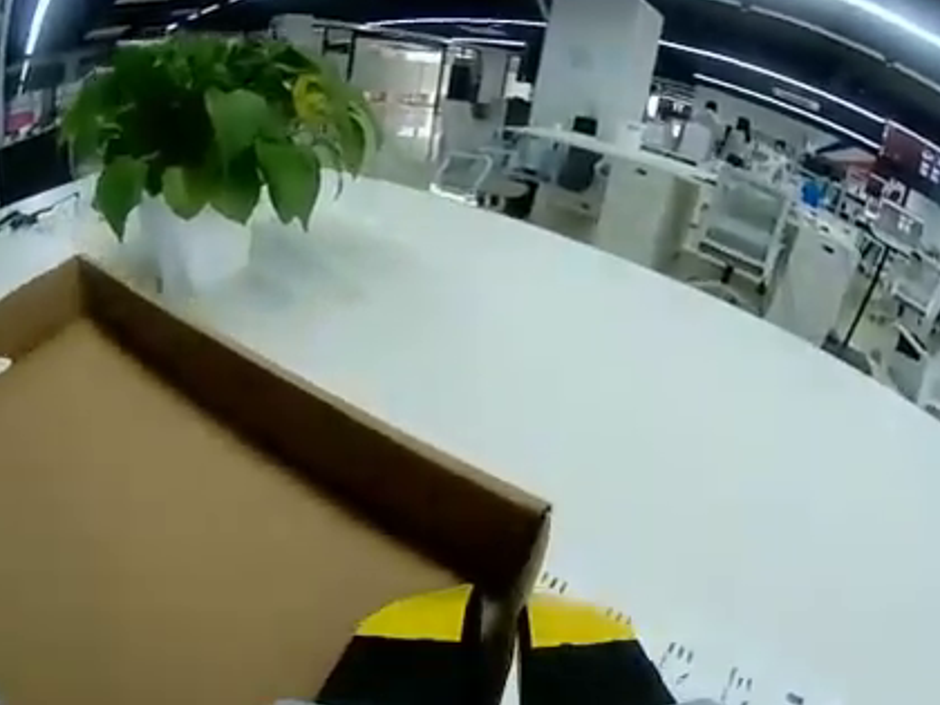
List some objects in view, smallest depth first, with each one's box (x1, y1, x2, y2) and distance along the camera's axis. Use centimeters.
green potted plant: [60, 36, 378, 295], 32.3 cm
white office chair: [696, 166, 792, 286], 231.2 cm
white office chair: [430, 152, 495, 204], 267.5 cm
white office chair: [506, 134, 562, 181], 428.8 cm

